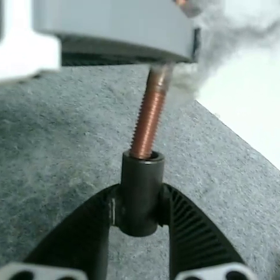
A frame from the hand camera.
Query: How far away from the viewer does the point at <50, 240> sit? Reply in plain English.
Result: Relative to the camera, the point at <50, 240> sits at a depth of 3.3 in.
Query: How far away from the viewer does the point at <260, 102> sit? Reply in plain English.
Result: Relative to the camera, the point at <260, 102> sits at a depth of 16.8 in.
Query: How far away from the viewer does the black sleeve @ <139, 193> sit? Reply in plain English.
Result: Relative to the camera, the black sleeve @ <139, 193> sits at a depth of 4.5 in.
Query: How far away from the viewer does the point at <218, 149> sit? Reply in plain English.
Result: Relative to the camera, the point at <218, 149> sits at a depth of 15.7 in.
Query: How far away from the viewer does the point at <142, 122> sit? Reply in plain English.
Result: Relative to the camera, the point at <142, 122> sits at a depth of 4.4 in.
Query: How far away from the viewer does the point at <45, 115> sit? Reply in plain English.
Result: Relative to the camera, the point at <45, 115> sits at a depth of 11.6 in.
